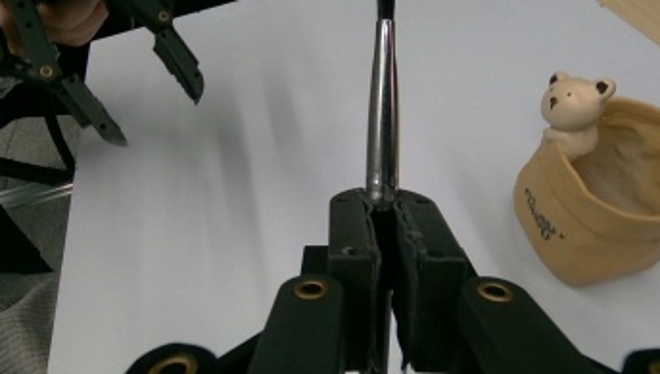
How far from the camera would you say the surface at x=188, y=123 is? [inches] The depth is 14.9 inches.
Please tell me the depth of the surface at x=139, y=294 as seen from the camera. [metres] That's 0.281 metres.
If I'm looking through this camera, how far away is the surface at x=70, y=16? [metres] Maybe 0.250 metres.
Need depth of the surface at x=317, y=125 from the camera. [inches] About 13.8 inches.
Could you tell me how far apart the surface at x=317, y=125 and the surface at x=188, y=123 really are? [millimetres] Just about 120 millimetres.
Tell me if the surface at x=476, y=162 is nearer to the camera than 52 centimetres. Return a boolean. true
